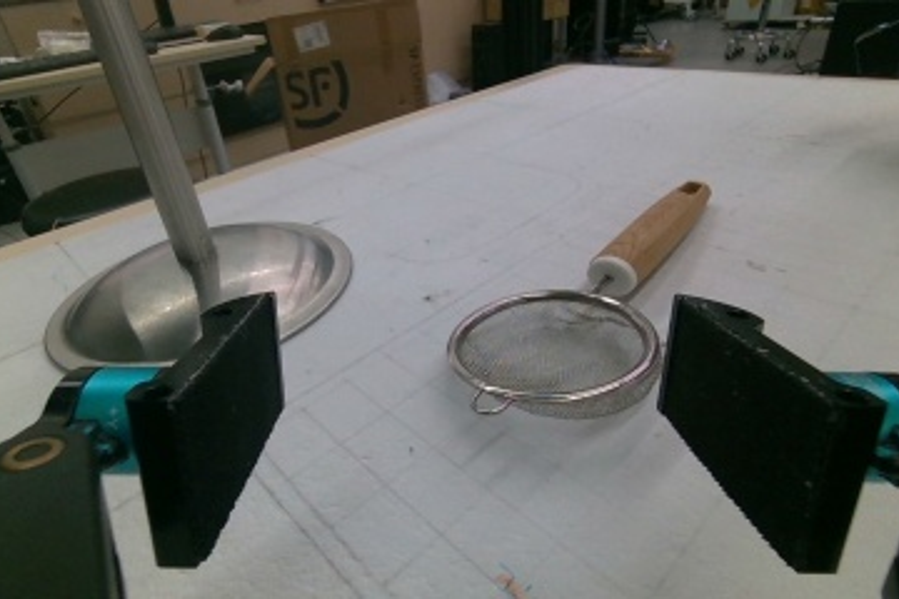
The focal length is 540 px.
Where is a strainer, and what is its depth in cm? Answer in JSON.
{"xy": [553, 353], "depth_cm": 20.5}
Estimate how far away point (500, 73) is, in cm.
305.1
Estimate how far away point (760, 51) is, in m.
3.61
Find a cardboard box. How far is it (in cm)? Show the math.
Pixel: (348, 48)
Edge pixels: (279, 84), (421, 55)
Span in pixels = √((421 - 279)² + (84 - 55)²) = 145 px
Real span ≈ 50.3 cm
Depth = focal length · real span / span in pixels = 540 · 50.3 / 145 = 187.3 cm
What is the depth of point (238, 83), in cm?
181.3
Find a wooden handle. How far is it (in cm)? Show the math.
Pixel: (643, 245)
Edge pixels: (636, 220), (670, 254)
Span in pixels = √((670 - 636)² + (254 - 220)²) = 48 px
Real span ≈ 2.1 cm
Depth = focal length · real span / span in pixels = 540 · 2.1 / 48 = 23.6 cm
